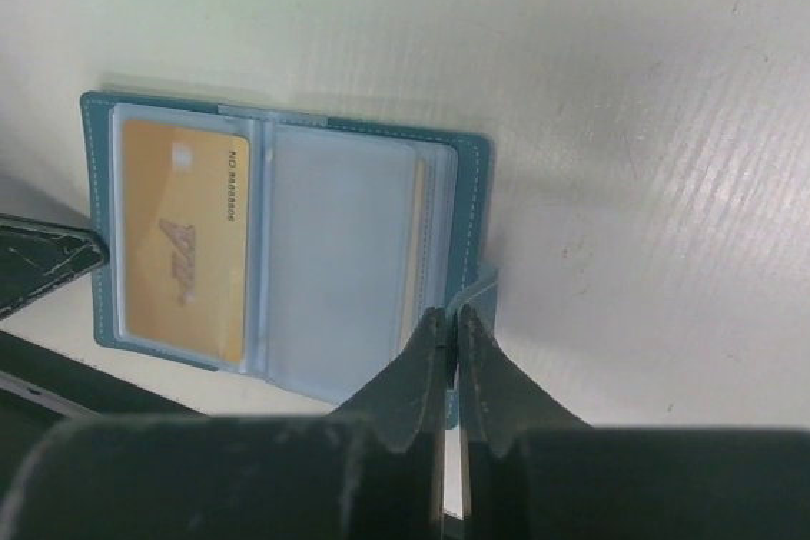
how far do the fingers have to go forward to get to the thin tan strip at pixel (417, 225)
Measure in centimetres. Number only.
4.9
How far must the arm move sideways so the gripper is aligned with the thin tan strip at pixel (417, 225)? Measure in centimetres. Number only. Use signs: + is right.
-1.0
